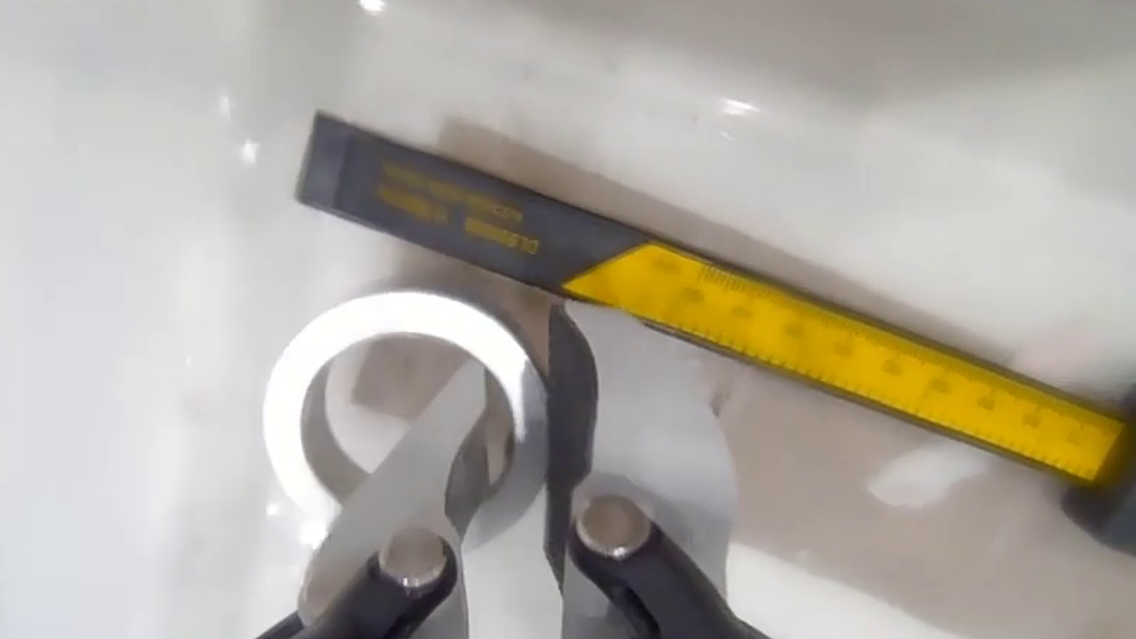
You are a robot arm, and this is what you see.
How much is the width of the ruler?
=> 0.6 inches
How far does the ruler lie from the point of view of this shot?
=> 4.9 inches
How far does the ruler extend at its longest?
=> 6.4 inches
